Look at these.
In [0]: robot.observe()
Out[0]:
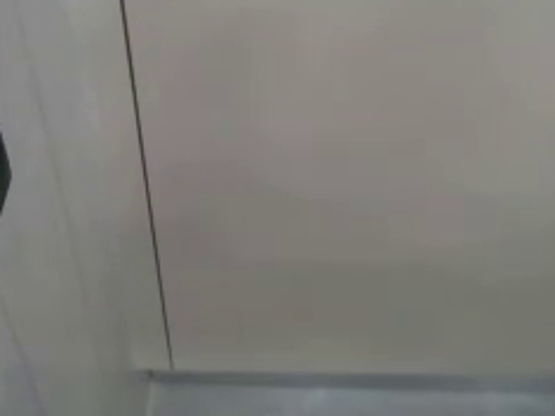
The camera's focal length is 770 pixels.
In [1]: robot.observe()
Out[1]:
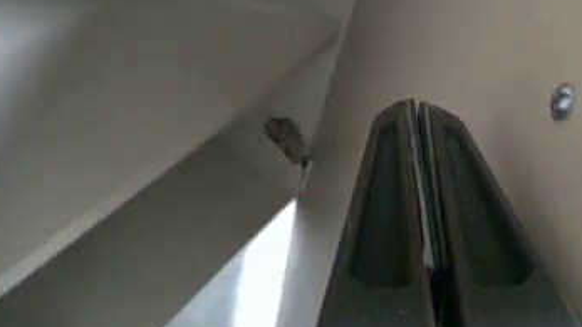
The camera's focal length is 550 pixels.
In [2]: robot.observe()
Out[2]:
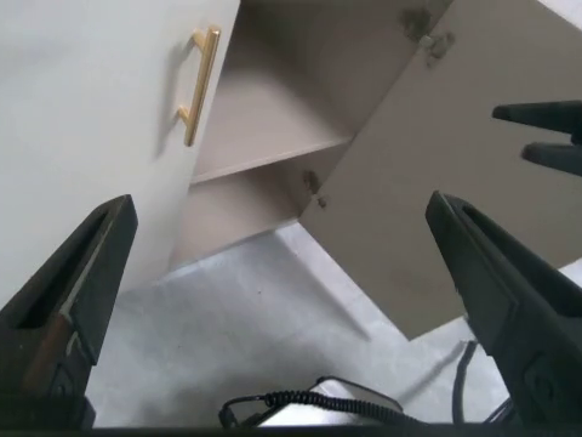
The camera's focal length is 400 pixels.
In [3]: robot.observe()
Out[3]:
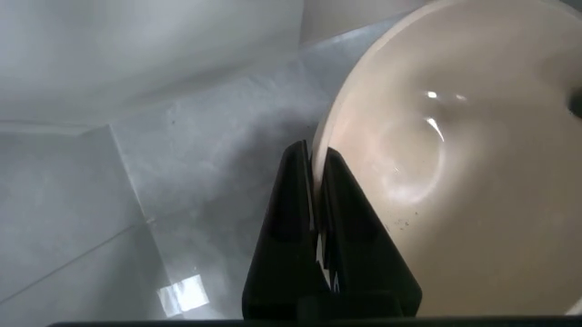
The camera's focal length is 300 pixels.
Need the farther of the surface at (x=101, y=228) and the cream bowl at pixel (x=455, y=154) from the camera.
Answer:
surface at (x=101, y=228)
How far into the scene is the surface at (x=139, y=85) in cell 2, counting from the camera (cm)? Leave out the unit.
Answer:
33.4
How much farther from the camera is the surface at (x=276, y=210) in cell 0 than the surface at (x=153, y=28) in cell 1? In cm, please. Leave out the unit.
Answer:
18.6
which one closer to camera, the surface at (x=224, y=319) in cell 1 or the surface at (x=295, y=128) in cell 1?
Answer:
surface at (x=295, y=128) in cell 1
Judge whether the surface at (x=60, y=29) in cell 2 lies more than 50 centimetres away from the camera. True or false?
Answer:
false
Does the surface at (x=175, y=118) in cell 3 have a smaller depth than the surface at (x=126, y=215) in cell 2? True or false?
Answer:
false
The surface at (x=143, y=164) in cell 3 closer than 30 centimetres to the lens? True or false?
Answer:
false
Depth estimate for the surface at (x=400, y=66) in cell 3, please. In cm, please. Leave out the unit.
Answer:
13.0
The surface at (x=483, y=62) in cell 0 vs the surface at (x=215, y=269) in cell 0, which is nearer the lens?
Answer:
surface at (x=483, y=62) in cell 0
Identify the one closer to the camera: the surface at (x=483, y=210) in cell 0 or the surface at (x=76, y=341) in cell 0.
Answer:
surface at (x=76, y=341) in cell 0
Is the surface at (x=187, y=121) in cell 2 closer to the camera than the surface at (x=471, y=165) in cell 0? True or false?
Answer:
true
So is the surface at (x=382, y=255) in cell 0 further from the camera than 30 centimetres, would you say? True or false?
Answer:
true
